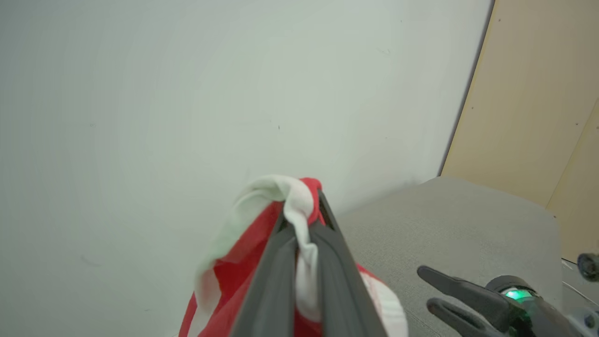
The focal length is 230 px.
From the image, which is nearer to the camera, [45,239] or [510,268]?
[45,239]

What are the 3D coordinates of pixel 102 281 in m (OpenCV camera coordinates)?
(-0.372, 0.194, 0.415)

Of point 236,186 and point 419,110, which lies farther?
point 419,110

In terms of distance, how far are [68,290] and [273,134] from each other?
1.642 feet

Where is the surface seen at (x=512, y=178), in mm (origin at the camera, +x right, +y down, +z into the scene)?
(1013, -4, 1046)

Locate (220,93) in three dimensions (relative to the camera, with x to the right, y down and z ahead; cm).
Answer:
(-15.8, -17.1, 45.4)

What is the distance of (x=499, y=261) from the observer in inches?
20.75

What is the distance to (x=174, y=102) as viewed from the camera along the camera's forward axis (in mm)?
406

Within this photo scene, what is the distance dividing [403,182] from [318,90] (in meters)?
0.802

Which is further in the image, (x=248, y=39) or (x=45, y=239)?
(x=248, y=39)

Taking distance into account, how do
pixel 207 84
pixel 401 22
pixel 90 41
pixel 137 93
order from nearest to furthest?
1. pixel 90 41
2. pixel 137 93
3. pixel 207 84
4. pixel 401 22

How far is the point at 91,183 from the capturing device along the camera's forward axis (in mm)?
361

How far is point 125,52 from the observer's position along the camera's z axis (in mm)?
338

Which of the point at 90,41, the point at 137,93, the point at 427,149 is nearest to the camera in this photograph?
the point at 90,41

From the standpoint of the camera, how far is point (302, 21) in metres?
0.519

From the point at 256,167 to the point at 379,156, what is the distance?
578 mm

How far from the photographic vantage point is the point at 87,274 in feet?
1.294

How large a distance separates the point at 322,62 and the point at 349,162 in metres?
0.357

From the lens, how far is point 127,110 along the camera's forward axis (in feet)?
1.195

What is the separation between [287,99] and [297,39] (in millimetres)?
138

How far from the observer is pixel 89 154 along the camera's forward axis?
1.142 feet

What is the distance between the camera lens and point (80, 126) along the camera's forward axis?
331mm

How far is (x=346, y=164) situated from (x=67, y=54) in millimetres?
725
